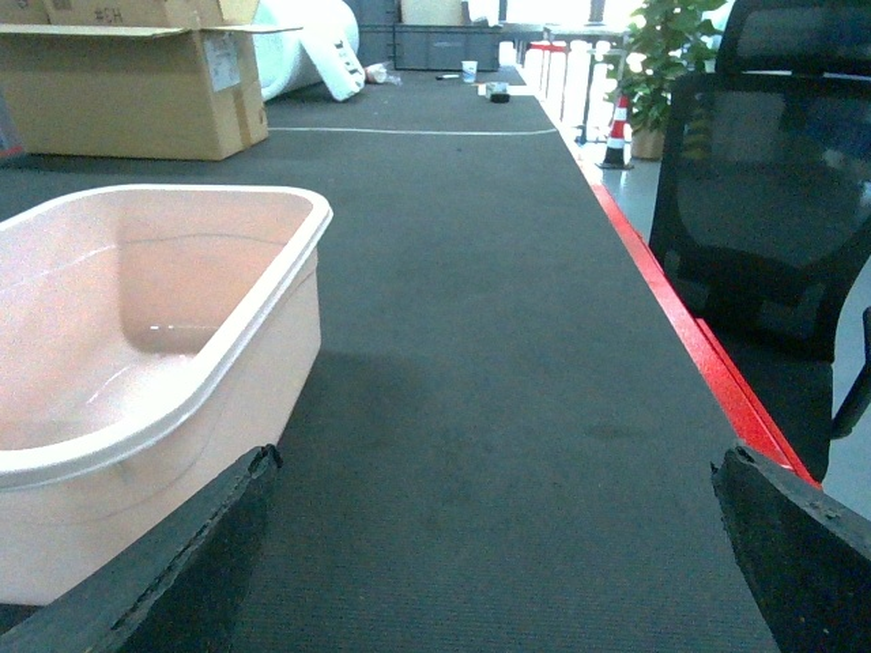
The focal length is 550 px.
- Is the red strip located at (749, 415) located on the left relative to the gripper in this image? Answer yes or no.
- no
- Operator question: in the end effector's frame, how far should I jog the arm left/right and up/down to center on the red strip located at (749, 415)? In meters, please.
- right by 0.238 m, then down by 0.209 m
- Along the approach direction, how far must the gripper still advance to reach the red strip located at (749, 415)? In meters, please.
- 0.282 m
